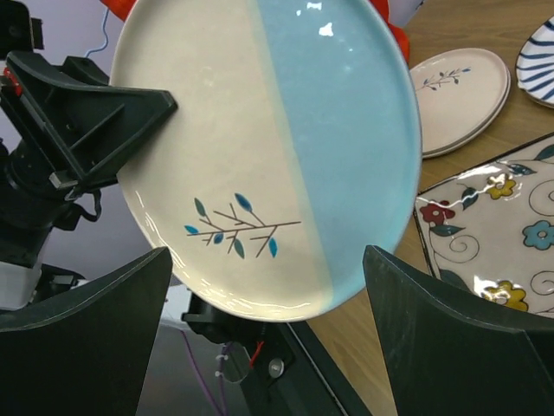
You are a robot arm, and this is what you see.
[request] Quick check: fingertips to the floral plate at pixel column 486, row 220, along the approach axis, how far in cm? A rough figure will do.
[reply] around 18 centimetres
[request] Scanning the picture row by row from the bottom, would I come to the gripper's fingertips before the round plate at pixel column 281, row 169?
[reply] yes
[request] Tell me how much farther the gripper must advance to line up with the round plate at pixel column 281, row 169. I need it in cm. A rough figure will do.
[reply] around 5 centimetres
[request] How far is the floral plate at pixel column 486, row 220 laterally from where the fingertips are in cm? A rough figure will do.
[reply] 26 centimetres right
